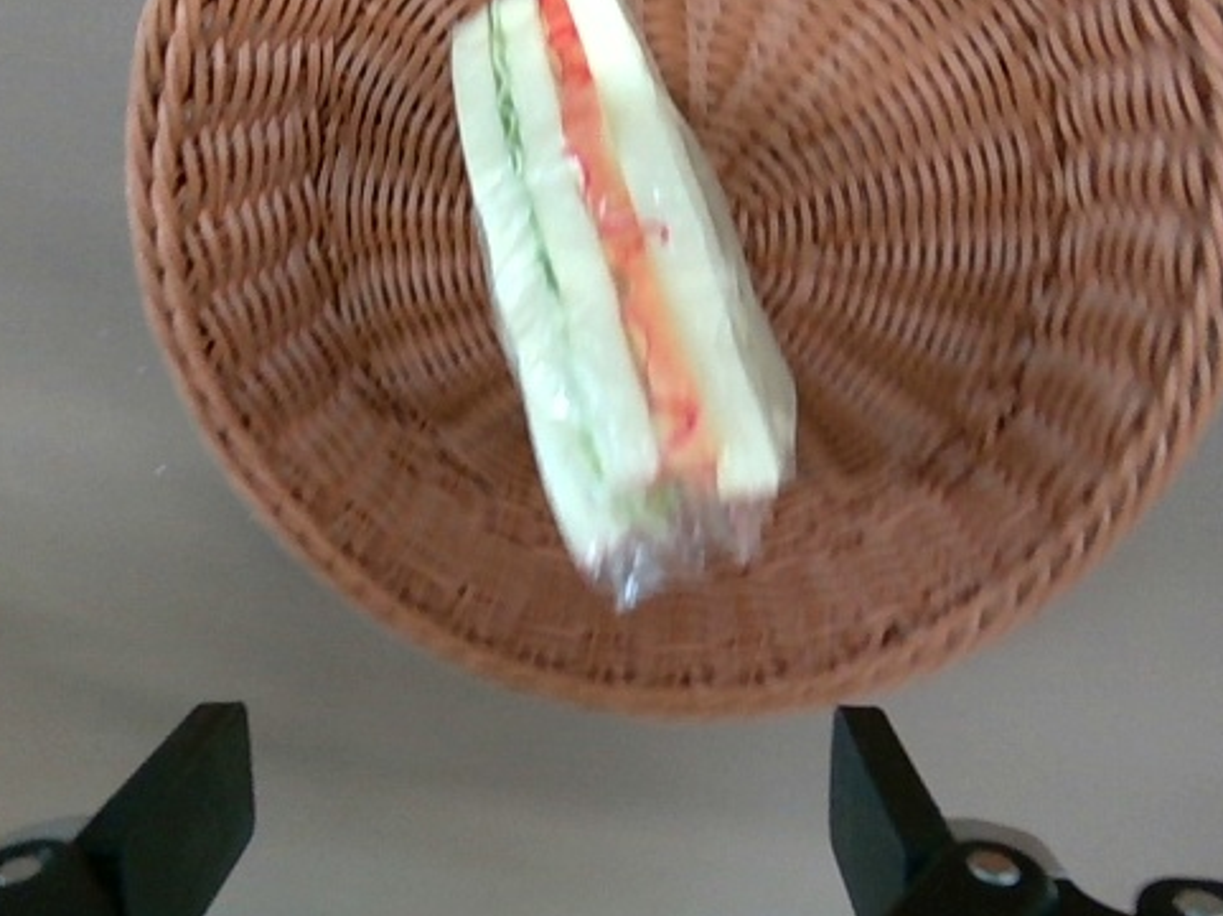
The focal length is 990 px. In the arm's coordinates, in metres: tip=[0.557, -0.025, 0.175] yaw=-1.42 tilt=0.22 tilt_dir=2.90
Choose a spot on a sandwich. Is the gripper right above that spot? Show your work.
Sandwich: at (619, 301)
Spot straight below the gripper: (580, 579)
Offset right in the picture ≈ 0.007 m
Offset up in the picture ≈ 0.052 m
Picture right, in the arm's axes = (cos(yaw), sin(yaw)) = (cos(-1.42), sin(-1.42)) = (0.150, -0.989)
Picture up, in the arm's axes = (-sin(yaw), cos(yaw)) = (0.989, 0.150)
Move = offset right · picture right + offset up · picture up = 0.007 · (0.150, -0.989) + 0.052 · (0.989, 0.150) = (0.052, 0.001) m
Target = tip + move = (0.557, -0.025) + (0.052, 0.001) = (0.609, -0.024) m
Distance to move = √(0.052² + 0.001²) = 0.052 m
Lined up (within 0.02 m)? 0.052 ≥ 0.02, so no
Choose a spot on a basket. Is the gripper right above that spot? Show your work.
Basket: at (1025, 286)
Spot straight below the gripper: (580, 579)
Offset right in the picture ≈ 0.120 m
Offset up in the picture ≈ 0.033 m
Picture right, in the arm's axes = (cos(yaw), sin(yaw)) = (cos(-1.42), sin(-1.42)) = (0.150, -0.989)
Picture up, in the arm's axes = (-sin(yaw), cos(yaw)) = (0.989, 0.150)
Move = offset right · picture right + offset up · picture up = 0.120 · (0.150, -0.989) + 0.033 · (0.989, 0.150) = (0.051, -0.114) m
Target = tip + move = (0.557, -0.025) + (0.051, -0.114) = (0.608, -0.139) m
Distance to move = √(0.051² + (-0.114)²) = 0.125 m
Lined up (within 0.02 m)? 0.125 ≥ 0.02, so no
